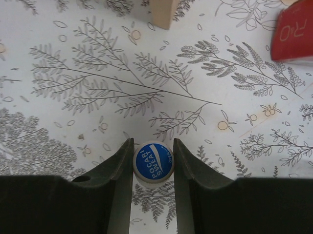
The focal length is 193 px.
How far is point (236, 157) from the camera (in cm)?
17.3
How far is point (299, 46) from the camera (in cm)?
12.7
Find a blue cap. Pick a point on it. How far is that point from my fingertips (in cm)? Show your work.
Where the fingertips would meet: at (155, 143), depth ~ 14.9 cm
Blue cap: at (152, 163), depth ~ 11.8 cm
Ahead = object depth - fingertip depth = 11.8 - 14.9 = -3.1 cm
Right of the fingertips ~ -0.1 cm
Down from the fingertips ~ 0.8 cm
Distance = sqrt(ahead**2 + right**2 + down**2) = sqrt((-3.1)**2 + (-0.1)**2 + 0.8**2) = 3.2 cm
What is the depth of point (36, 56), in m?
0.164
